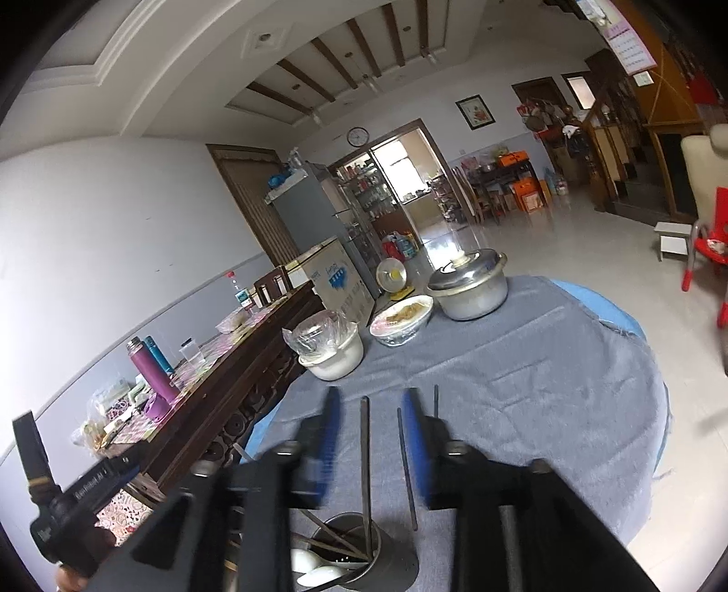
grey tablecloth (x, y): (523, 364)
